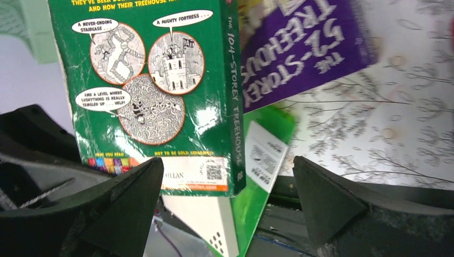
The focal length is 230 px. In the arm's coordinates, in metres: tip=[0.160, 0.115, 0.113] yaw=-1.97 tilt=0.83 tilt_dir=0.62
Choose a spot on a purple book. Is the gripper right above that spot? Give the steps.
Purple book: at (308, 47)
Spot straight below the gripper: (306, 111)
Offset right in the picture ≈ 0.003 m
Offset up in the picture ≈ 0.060 m
Picture right, in the arm's axes = (cos(yaw), sin(yaw)) = (cos(-1.97), sin(-1.97)) = (-0.389, -0.921)
Picture up, in the arm's axes = (-sin(yaw), cos(yaw)) = (0.921, -0.389)
Move = offset right × picture right + offset up × picture up = 0.003 × (-0.389, -0.921) + 0.060 × (0.921, -0.389) = (0.054, -0.026) m
Goal = tip + move = (0.160, 0.115) + (0.054, -0.026) = (0.214, 0.089) m
Distance to move = √(0.054² + (-0.026)²) = 0.060 m
Lined up (within 0.02 m)? 0.060 ≥ 0.02, so no
